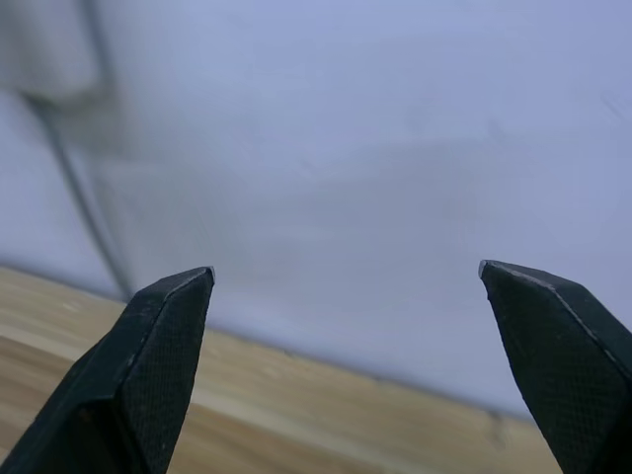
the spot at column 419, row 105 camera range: 6.5 in
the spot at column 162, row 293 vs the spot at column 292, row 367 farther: the spot at column 292, row 367
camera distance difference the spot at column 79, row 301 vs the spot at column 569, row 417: 9.1 in
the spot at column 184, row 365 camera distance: 3.1 in
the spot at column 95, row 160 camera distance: 9.8 in
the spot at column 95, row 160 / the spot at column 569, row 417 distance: 10.7 in
